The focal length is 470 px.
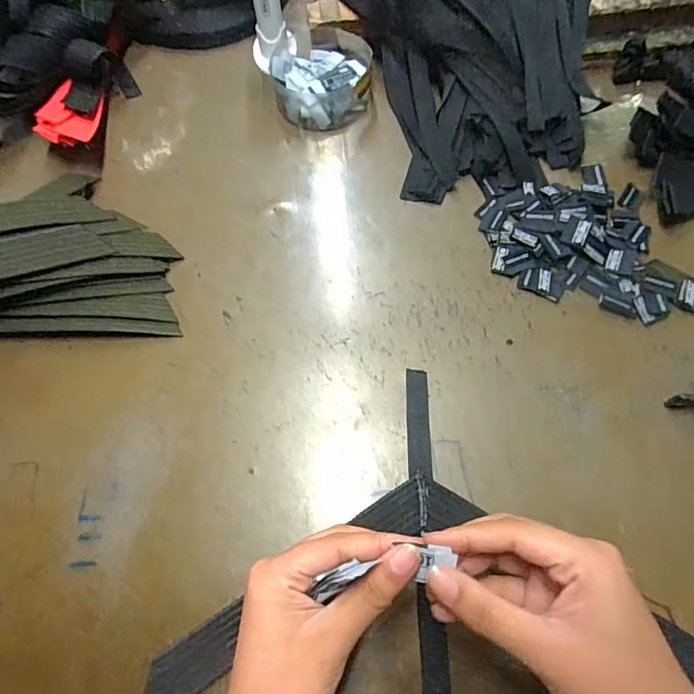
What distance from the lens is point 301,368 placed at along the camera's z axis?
36.5 centimetres

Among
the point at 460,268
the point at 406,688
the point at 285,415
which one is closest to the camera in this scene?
the point at 406,688

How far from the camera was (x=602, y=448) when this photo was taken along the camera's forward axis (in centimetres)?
33.1

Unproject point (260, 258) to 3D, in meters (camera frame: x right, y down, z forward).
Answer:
(-0.076, -0.078, 0.411)

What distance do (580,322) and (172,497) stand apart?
0.34 m

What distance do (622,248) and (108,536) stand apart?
449mm

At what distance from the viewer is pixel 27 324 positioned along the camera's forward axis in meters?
0.37

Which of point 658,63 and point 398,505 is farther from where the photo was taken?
point 658,63

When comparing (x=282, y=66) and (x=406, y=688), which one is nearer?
(x=406, y=688)

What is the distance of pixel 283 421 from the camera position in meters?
0.35

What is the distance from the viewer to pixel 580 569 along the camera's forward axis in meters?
0.21

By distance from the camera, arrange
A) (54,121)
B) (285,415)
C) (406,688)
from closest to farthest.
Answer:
(406,688) < (285,415) < (54,121)

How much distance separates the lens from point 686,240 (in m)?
0.40

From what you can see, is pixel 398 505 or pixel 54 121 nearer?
pixel 398 505

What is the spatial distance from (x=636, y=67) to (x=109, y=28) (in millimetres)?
543

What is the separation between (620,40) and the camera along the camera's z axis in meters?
0.47

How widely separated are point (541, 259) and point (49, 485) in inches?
16.57

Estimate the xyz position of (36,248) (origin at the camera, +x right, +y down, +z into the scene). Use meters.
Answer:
(-0.248, -0.079, 0.371)

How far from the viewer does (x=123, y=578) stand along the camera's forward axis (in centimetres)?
31.2

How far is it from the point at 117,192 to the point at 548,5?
17.55 inches

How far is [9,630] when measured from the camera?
308 millimetres

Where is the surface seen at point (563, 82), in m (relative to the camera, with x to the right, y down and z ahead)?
(0.203, -0.249, 0.438)

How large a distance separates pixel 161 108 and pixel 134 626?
1.575 ft
